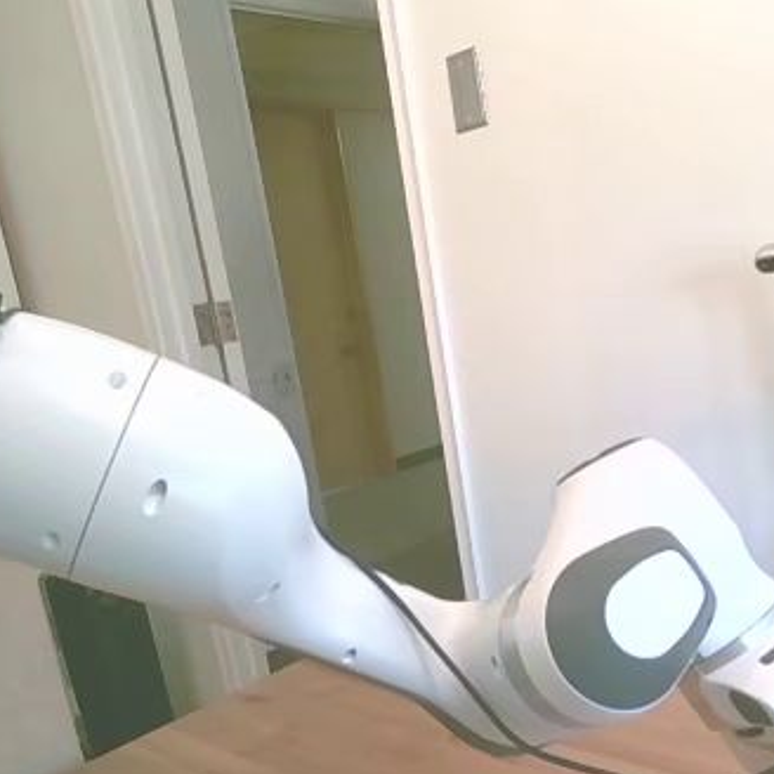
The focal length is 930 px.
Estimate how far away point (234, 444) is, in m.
0.402
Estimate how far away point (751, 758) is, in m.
0.630
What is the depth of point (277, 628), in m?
0.486
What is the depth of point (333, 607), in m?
0.520
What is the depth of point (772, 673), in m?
0.502
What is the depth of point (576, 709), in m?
0.480
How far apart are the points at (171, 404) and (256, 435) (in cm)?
3.8
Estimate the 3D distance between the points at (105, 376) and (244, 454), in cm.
6.4
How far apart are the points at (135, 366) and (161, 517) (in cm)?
6.9
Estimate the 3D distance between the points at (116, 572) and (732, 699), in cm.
32.7
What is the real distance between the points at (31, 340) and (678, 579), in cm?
32.5
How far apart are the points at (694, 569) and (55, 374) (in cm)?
32.3
